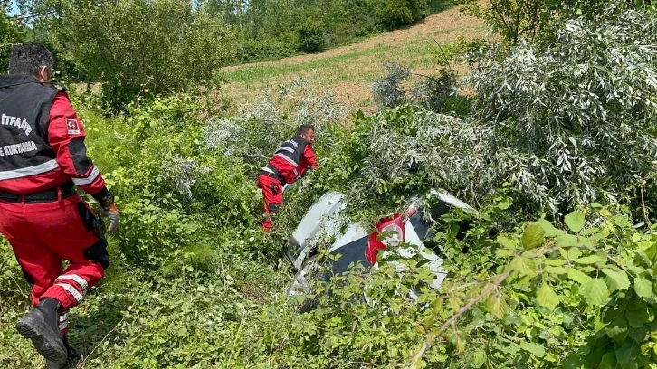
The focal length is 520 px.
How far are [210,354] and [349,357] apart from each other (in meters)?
0.95

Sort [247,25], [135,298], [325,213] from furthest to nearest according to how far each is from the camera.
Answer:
[247,25] → [325,213] → [135,298]

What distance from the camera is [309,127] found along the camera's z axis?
646 cm

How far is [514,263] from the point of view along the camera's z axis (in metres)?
1.44

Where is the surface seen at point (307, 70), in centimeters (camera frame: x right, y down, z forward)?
(-132, -703, 3209)

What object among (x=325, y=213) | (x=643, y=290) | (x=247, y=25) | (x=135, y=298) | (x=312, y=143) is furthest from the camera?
(x=247, y=25)

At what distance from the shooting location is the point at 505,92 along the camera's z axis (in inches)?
189

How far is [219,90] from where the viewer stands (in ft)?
39.9

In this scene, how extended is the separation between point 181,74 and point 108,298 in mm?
7419

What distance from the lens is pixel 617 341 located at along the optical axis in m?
1.67

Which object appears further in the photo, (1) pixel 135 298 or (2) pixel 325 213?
(2) pixel 325 213

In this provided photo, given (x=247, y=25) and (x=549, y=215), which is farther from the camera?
(x=247, y=25)

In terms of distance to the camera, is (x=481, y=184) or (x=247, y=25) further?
(x=247, y=25)

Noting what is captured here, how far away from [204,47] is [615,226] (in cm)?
947

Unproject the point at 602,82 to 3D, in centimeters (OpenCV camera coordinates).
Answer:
(229, -85, 435)

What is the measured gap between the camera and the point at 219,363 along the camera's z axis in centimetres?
324

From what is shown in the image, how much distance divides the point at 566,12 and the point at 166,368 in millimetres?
5437

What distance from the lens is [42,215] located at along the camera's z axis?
10.7 feet

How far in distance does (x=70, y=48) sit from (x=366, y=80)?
13817 millimetres

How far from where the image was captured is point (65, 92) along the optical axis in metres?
3.45

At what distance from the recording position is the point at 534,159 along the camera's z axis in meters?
4.39

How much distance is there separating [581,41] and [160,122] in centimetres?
446

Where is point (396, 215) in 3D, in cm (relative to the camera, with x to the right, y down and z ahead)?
(57, 26, 435)
